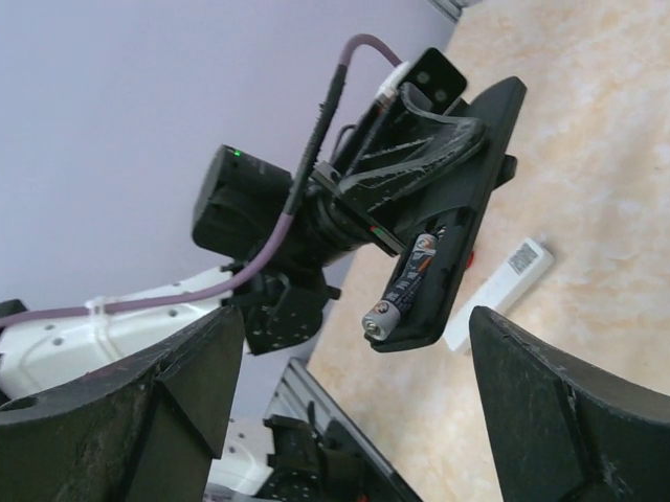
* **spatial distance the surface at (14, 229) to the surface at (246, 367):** 16.2 inches
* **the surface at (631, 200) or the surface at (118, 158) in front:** The surface at (631, 200)
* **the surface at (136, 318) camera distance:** 14.0 inches
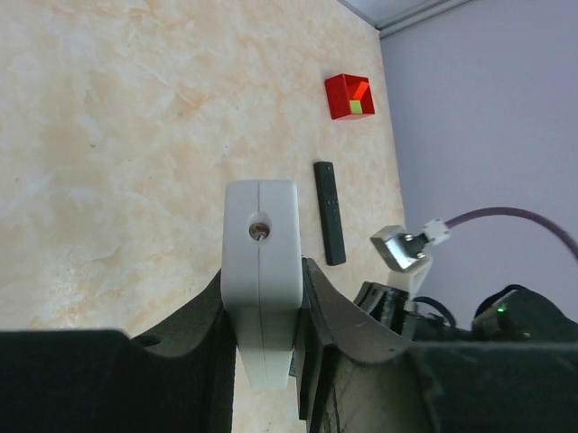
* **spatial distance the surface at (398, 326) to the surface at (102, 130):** 12.1 inches
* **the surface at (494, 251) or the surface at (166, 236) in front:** The surface at (166, 236)
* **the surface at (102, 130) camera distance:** 12.5 inches
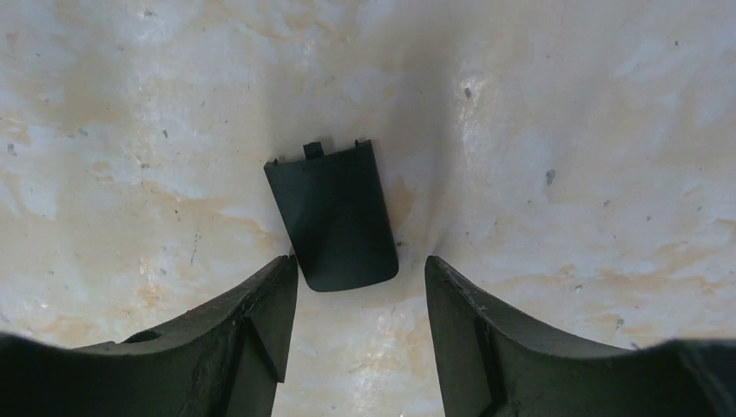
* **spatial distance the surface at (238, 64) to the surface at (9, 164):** 3.8 inches
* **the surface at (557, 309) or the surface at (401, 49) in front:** The surface at (401, 49)
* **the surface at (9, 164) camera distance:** 5.3 inches
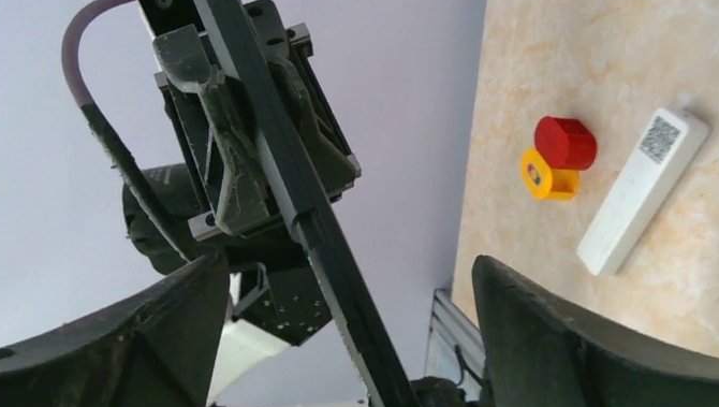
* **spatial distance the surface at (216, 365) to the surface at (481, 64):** 21.3 inches
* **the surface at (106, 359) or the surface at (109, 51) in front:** The surface at (106, 359)
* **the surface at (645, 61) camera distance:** 15.1 inches
